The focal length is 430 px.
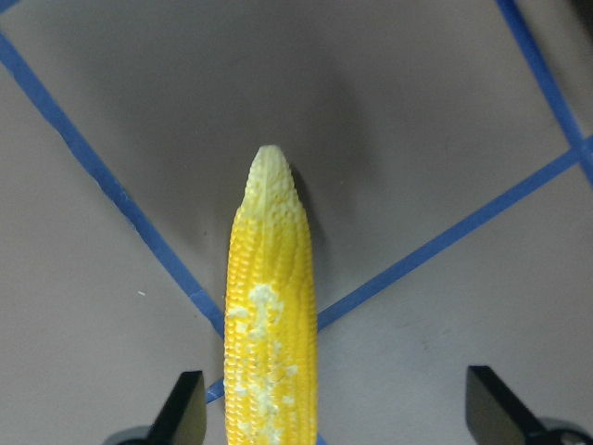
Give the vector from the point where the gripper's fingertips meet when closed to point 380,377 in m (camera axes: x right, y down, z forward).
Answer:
(0.041, 0.042, 0.120)

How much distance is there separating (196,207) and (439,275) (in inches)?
6.06

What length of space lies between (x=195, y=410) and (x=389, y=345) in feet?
0.554

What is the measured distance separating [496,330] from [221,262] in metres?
0.183

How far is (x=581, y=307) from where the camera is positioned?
28.4 cm

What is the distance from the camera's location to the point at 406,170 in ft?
0.829

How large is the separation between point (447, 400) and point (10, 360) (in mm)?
273

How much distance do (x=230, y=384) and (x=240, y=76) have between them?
0.164m

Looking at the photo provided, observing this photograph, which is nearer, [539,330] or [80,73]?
[80,73]

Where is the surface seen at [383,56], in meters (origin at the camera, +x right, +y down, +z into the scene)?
(0.047, -0.093, 0.239)

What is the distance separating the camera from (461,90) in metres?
0.246

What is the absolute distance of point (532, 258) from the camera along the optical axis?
273mm

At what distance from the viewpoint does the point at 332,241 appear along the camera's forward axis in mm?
258

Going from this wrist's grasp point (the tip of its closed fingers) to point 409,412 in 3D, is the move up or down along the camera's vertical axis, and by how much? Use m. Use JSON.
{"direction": "down", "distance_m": 0.068}

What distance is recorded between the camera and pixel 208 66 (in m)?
0.231

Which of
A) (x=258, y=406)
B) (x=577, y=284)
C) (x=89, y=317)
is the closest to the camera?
(x=258, y=406)

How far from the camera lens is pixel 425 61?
24.1cm

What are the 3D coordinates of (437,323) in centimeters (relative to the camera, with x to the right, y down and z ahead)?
(8.9, 6.3, 27.5)

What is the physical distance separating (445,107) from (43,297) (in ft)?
0.834

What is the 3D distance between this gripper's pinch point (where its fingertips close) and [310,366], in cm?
7.3

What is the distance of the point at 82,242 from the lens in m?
0.240

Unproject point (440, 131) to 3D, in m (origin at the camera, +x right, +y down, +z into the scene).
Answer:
(0.082, -0.054, 0.250)

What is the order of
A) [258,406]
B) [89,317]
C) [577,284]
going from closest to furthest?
[258,406], [89,317], [577,284]

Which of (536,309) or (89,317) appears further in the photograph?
(536,309)

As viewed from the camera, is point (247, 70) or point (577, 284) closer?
point (247, 70)

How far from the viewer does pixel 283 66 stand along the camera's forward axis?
0.235 meters

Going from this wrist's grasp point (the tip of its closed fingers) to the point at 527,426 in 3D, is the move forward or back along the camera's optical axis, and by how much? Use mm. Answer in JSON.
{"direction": "back", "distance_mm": 50}
